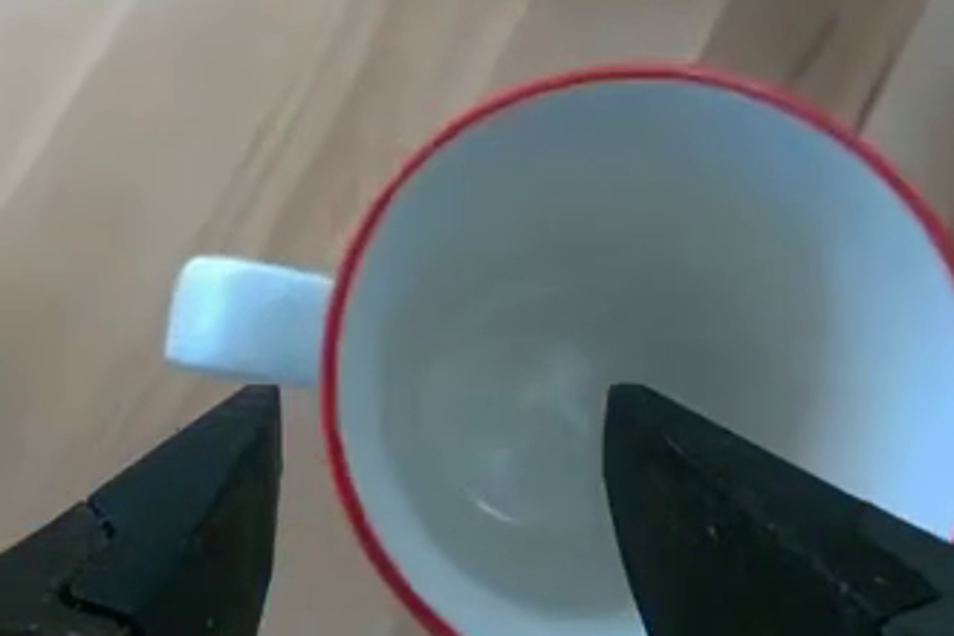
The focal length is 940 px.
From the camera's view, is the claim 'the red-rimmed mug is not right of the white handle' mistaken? yes
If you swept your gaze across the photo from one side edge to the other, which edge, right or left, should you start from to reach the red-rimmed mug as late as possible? left
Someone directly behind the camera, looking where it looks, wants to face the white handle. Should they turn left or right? left
